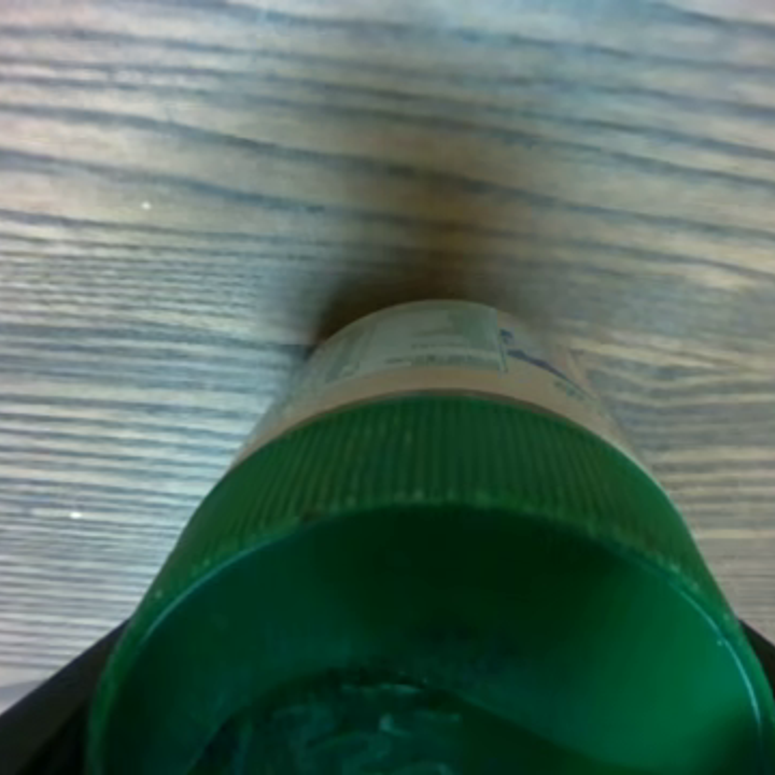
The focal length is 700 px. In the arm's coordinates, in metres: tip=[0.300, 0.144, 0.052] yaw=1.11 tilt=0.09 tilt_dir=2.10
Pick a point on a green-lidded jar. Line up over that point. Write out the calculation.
Green-lidded jar: pixel (435, 610)
Spot straight below the gripper: (443, 449)
Error right in the image: about -0.003 m
Error up in the image: about 0.023 m, after correcting for the viewing angle (in raw pixels, the point is below the landing spot)
Image right, in the arm's axes = (cos(yaw), sin(yaw)) = (cos(1.11), sin(1.11)) = (0.445, 0.896)
Image up, in the arm's axes = (-sin(yaw), cos(yaw)) = (-0.896, 0.445)
Move = error right * image right + error up * image up = -0.003 * (0.445, 0.896) + 0.023 * (-0.896, 0.445) = (-0.022, 0.008) m
Goal = tip + move = (0.300, 0.144) + (-0.022, 0.008) = (0.278, 0.152) m
Distance to move = sqrt((-0.022)^2 + 0.008^2) = 0.023 m
Lined up before the move (within 0.02 m)? 0.023 >= 0.02, so no
